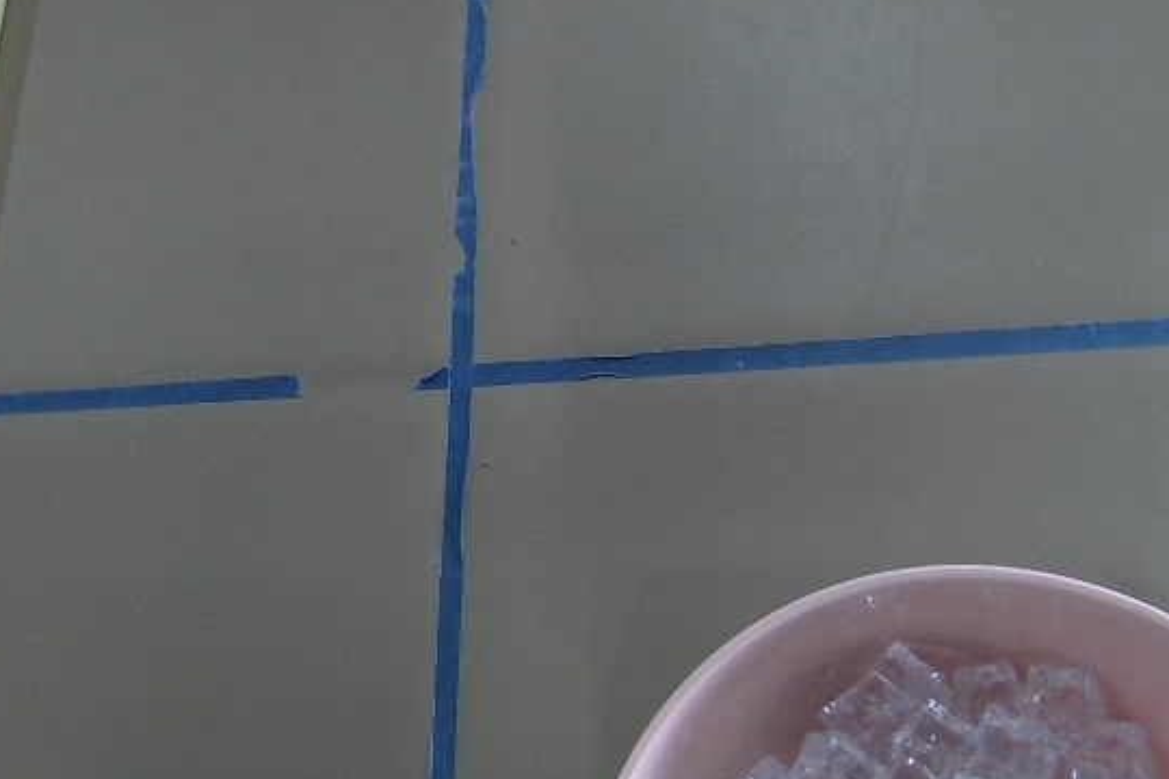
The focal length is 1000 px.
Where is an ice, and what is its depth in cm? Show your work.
Position in the image: (983, 687)
Edges: (956, 696), (1020, 687)
Apparent span = √((1020 − 956)² + (696 − 687)²) = 65 px
True span ≈ 1.9 cm
Depth = focal length × true span / apparent span = 1000 × 1.9 / 65 = 29.2 cm
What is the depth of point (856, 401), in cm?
38.0
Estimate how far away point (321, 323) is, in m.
0.433
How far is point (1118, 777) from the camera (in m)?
0.293
